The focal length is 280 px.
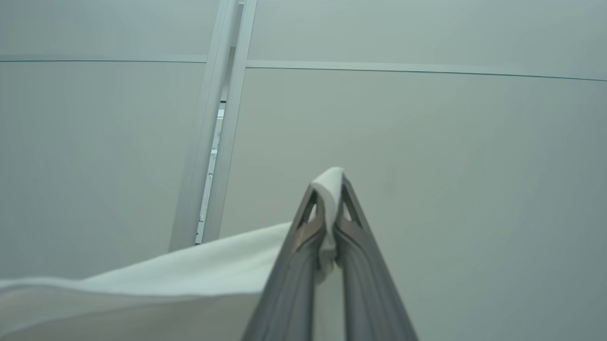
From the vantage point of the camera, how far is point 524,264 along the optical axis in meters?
0.41

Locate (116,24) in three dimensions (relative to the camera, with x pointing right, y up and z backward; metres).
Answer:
(-0.361, 0.283, -0.548)

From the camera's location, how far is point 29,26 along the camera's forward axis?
569mm

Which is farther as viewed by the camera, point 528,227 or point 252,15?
point 252,15

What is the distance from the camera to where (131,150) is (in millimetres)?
497

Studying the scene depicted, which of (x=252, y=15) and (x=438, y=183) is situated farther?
(x=252, y=15)

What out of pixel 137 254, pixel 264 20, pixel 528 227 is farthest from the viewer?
pixel 264 20

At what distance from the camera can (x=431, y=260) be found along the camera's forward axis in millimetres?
423

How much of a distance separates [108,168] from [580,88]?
31.70 inches

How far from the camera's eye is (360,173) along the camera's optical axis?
0.46m

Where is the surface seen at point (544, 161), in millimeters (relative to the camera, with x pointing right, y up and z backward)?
(382, 14, -421)

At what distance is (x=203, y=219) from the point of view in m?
0.47

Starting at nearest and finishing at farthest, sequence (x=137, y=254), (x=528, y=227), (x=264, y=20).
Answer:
1. (x=528, y=227)
2. (x=137, y=254)
3. (x=264, y=20)

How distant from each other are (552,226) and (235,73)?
574 millimetres

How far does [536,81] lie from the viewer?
17.30 inches

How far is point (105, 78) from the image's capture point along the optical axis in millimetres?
530

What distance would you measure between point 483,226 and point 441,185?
0.09 m

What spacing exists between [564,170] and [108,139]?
75.9 cm

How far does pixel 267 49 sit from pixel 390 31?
220 mm

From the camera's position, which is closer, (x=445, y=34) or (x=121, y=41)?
(x=445, y=34)

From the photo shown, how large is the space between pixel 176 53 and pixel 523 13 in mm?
625

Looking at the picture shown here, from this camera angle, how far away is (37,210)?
1.593ft

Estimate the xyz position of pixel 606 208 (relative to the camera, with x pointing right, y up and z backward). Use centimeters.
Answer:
(47.1, -5.9, -40.0)
